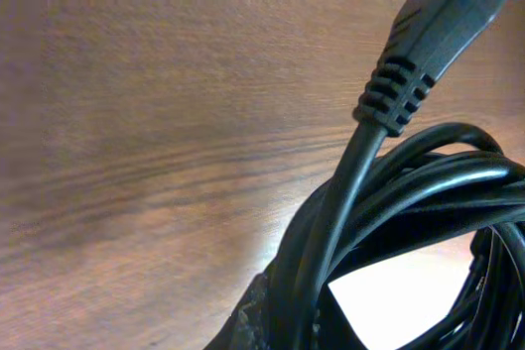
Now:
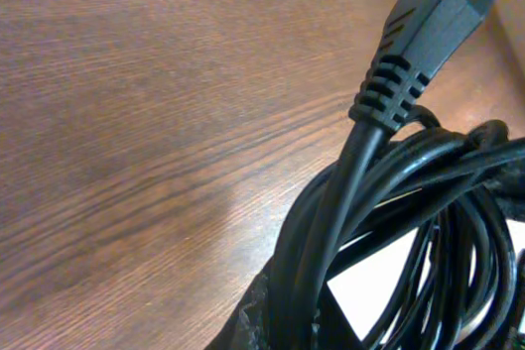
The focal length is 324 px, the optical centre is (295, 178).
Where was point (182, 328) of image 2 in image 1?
[200, 309]
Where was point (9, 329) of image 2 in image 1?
[52, 265]
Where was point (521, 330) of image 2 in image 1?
out of view
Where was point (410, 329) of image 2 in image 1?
out of view
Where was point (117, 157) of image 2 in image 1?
[185, 127]
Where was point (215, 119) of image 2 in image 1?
[279, 116]
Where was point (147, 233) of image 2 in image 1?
[193, 208]
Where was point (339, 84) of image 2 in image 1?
hidden
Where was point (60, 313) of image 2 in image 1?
[97, 263]
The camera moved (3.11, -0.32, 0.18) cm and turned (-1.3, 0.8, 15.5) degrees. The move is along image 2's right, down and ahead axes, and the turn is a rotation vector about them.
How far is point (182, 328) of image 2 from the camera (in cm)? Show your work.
In image 1: (200, 309)
Lens distortion: small
Without the rotation = (200, 309) rotated by (1.3, -0.8, -15.5) degrees = (233, 322)
Disparity in x = 233 − 182 = 51 px
Pixels from centre = 233 − 295 = -62 px
Depth = (focal length × move right − pixels from centre × move ahead) ÷ disparity = (324 × 3.11 − (-62) × 0.18) ÷ 51 = (1007.64 − (-11.16)) ÷ 51 = 1018.8 ÷ 51 = 20.0 cm
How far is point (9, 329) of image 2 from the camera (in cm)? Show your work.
In image 1: (52, 265)
Lens distortion: small
Without the rotation = (52, 265) rotated by (1.3, -0.8, -15.5) degrees = (78, 320)
Disparity in x = 78 − 9 = 69 px
Pixels from centre = 78 − 295 = -217 px
Depth = (focal length × move right − pixels from centre × move ahead) ÷ disparity = (324 × 3.11 − (-217) × 0.18) ÷ 69 = (1007.64 − (-39.06)) ÷ 69 = 1046.7 ÷ 69 = 15.2 cm
